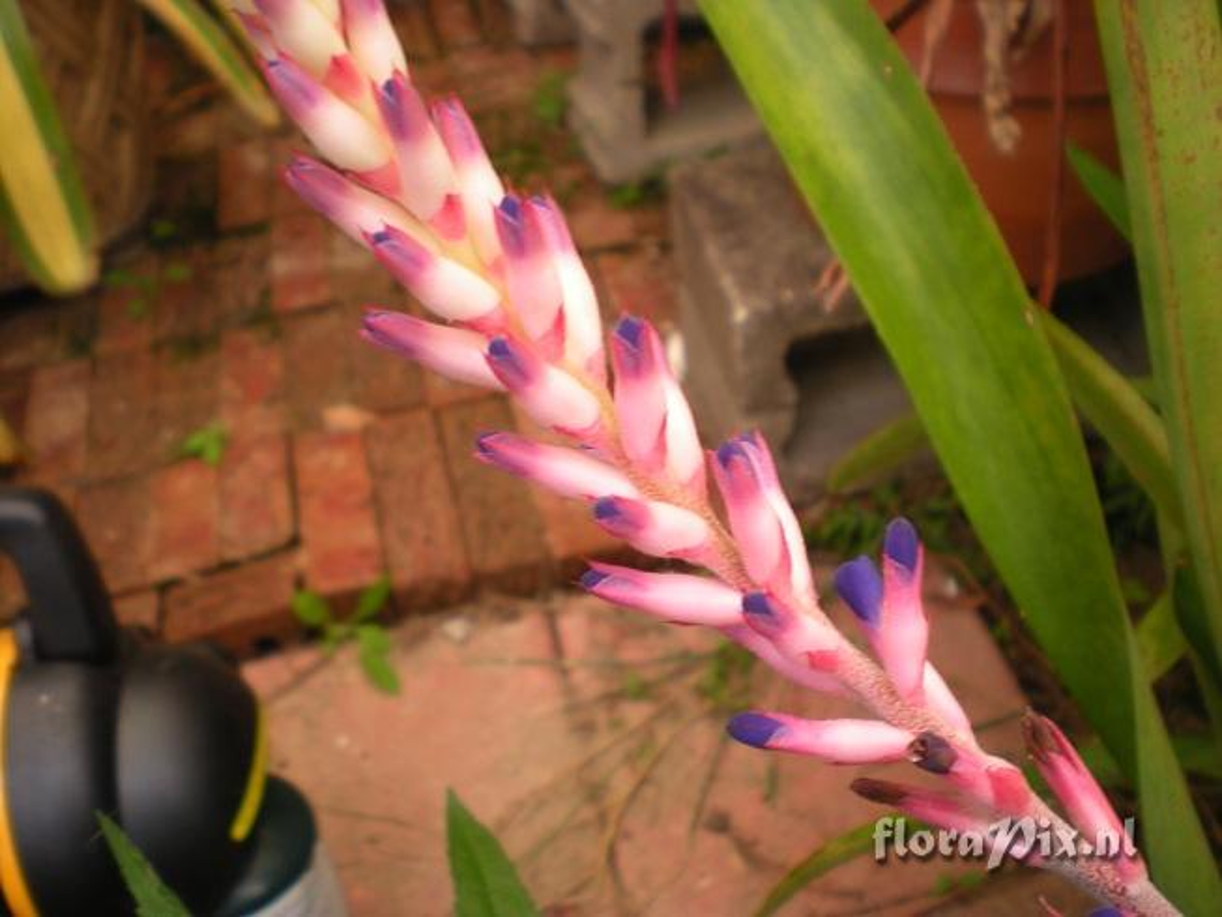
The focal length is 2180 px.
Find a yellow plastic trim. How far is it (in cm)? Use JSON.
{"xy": [253, 783], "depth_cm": 129.8}
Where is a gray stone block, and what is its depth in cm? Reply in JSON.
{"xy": [771, 320], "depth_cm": 174.3}
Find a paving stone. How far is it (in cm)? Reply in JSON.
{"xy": [416, 509], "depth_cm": 191.1}
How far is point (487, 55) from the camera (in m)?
2.559
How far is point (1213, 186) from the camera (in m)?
1.070
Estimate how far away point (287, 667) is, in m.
1.767
